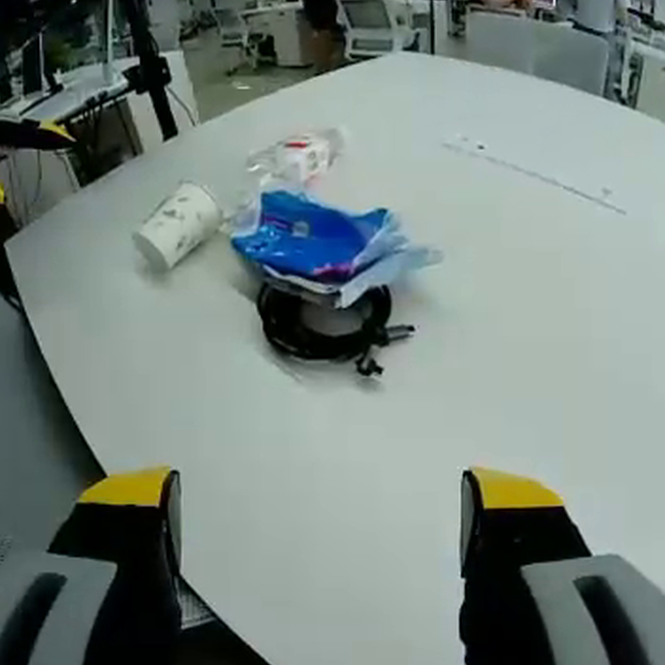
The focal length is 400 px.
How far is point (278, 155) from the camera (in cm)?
44.7
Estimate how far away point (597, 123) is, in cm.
58.8
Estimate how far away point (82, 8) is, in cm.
338.1
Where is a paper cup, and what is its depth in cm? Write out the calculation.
Position in the image: (187, 218)
Endpoints: (147, 259), (210, 196)
Apparent span = √((210 − 147)² + (259 − 196)²) = 89 px
Real span ≈ 9.1 cm
Depth = focal length × real span / apparent span = 400 × 9.1 / 89 = 40.9 cm
